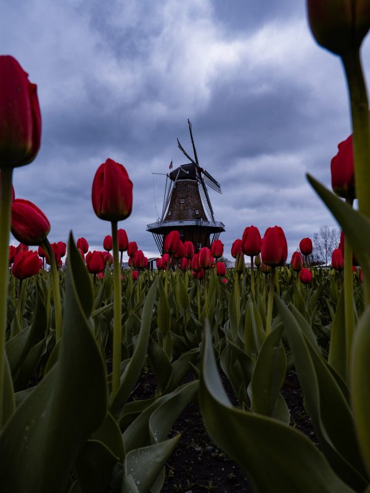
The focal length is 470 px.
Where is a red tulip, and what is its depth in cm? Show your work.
Position in the image: (343, 170)
Endpoints: (343, 198), (344, 140)
Apparent span = sqrt((344 - 343)^2 + (198 - 140)^2) = 58 px
True span ≈ 5.7 cm
Depth = focal length * true span / apparent span = 470 * 5.7 / 58 = 46.2 cm
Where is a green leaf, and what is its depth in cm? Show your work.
Position in the image: (136, 356)
Endpoints: (116, 416), (157, 277)
Apparent span = sqrt((157 - 116)^2 + (416 - 277)^2) = 145 px
True span ≈ 18.5 cm
Depth = focal length * true span / apparent span = 470 * 18.5 / 145 = 60.0 cm
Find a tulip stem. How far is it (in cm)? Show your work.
Position in the image: (116, 310)
Endpoints: (114, 394), (115, 220)
Apparent span = sqrt((115 - 114)^2 + (394 - 220)^2) = 174 px
True span ≈ 22.2 cm
Depth = focal length * true span / apparent span = 470 * 22.2 / 174 = 60.0 cm
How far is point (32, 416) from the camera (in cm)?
39.1
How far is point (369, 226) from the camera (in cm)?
33.5
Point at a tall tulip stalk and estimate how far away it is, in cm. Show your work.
Position in the image: (113, 211)
Endpoints: (110, 159), (113, 395)
Apparent span = sqrt((113 - 110)^2 + (395 - 159)^2) = 236 px
True span ≈ 30.1 cm
Depth = focal length * true span / apparent span = 470 * 30.1 / 236 = 59.9 cm
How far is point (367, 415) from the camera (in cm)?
32.7
